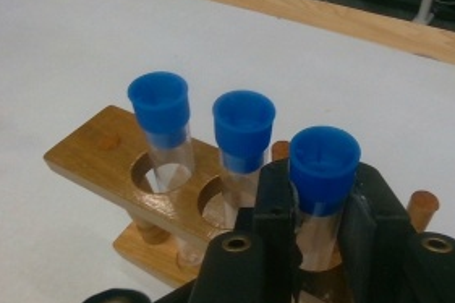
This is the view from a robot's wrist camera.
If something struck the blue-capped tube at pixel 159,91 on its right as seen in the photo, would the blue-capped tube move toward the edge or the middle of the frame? the edge
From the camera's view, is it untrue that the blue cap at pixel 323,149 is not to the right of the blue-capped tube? yes
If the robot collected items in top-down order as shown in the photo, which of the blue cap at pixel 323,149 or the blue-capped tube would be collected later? the blue cap
